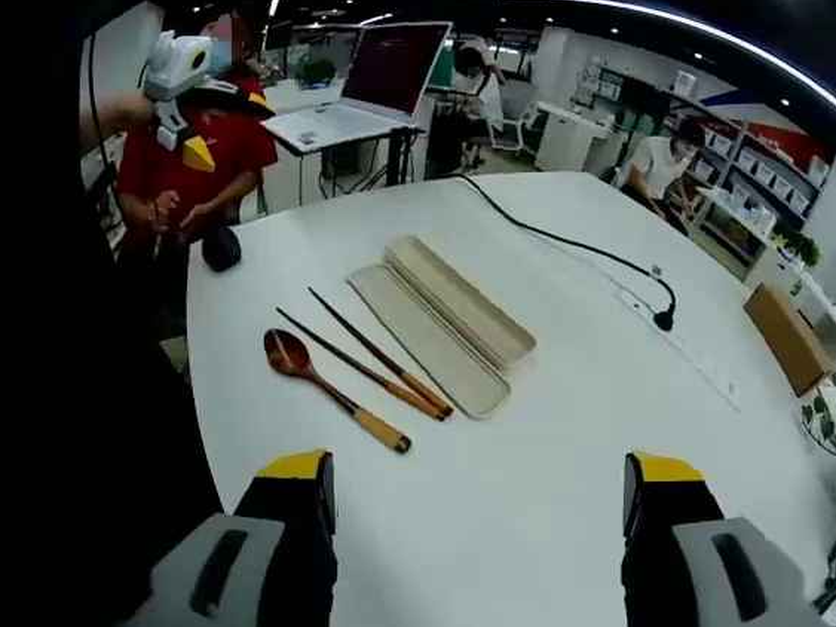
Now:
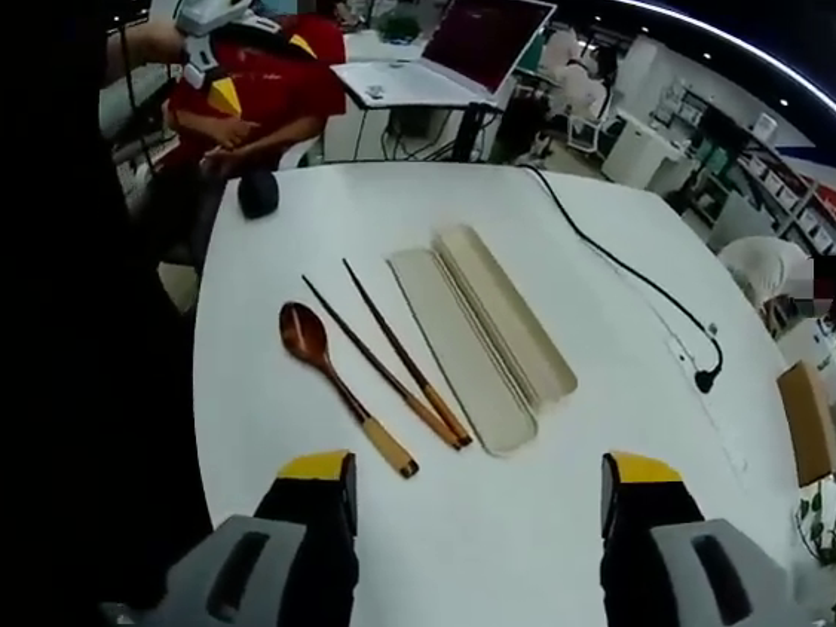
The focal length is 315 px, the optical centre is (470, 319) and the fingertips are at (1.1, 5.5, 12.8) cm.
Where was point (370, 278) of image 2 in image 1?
[335, 297]
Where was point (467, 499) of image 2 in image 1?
[459, 461]
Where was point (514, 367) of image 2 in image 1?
[477, 342]
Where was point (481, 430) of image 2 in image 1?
[459, 399]
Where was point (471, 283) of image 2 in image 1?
[425, 283]
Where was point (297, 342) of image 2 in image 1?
[283, 361]
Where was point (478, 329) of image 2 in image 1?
[439, 318]
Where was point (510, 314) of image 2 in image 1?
[465, 301]
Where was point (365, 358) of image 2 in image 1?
[344, 361]
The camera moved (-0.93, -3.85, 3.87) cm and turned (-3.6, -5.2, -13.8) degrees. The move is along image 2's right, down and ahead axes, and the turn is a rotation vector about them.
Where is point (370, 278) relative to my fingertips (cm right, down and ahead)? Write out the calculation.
Same point in image 1: (335, 297)
Lens distortion: too large to triangulate
Estimated depth ≈ 32.3 cm
Right of the camera ≈ -10.7 cm
Down from the camera ≈ -4.3 cm
Offset = (right, down, depth) − fingertips = (-10.7, -4.3, 32.3) − (1.1, 5.5, 12.8) = (-11.8, -9.8, 19.5) cm
If I closed now, would that point be between the fingertips? no
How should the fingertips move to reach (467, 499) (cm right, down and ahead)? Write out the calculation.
Same point in image 1: (459, 461)
Lens distortion: too large to triangulate
Estimated depth ≈ 21.9 cm
Right of the camera ≈ -0.3 cm
Down from the camera ≈ 14.3 cm
Offset = (right, down, depth) − fingertips = (-0.3, 14.3, 21.9) − (1.1, 5.5, 12.8) = (-1.4, 8.8, 9.1) cm
If I closed now, would that point be between the fingertips? no
